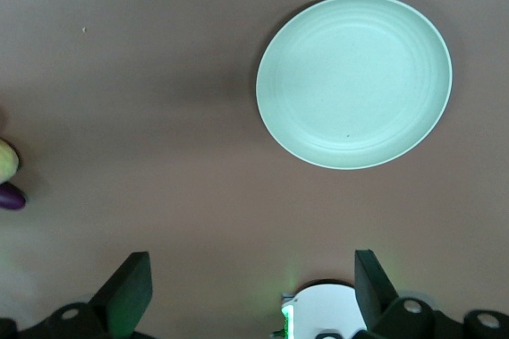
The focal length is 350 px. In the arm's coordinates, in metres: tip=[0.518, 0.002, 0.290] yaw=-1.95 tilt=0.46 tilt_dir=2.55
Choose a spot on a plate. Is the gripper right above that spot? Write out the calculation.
Plate: at (354, 81)
Going straight down, the gripper lands at: (289, 52)
Error right in the image: about 0.080 m
Error up in the image: about -0.036 m
Image right, in the arm's axes = (cos(yaw), sin(yaw)) = (cos(-1.95), sin(-1.95)) = (-0.370, -0.929)
Image up, in the arm's axes = (-sin(yaw), cos(yaw)) = (0.929, -0.370)
Move = error right * image right + error up * image up = 0.080 * (-0.370, -0.929) + (-0.036) * (0.929, -0.370) = (-0.063, -0.061) m
New position = tip + move = (0.518, 0.002) + (-0.063, -0.061) = (0.455, -0.059) m
Distance to move = sqrt((-0.063)^2 + (-0.061)^2) = 0.088 m
Lined up (within 0.02 m)? 0.088 >= 0.02, so no
